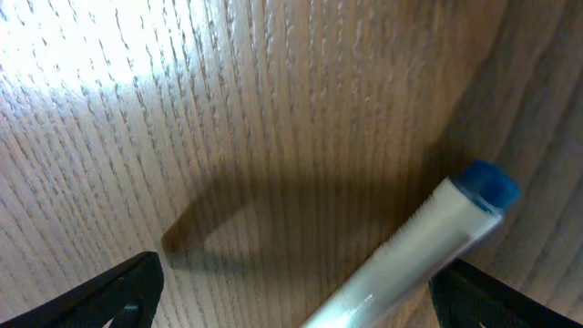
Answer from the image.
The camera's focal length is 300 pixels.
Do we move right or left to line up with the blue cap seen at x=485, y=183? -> Right
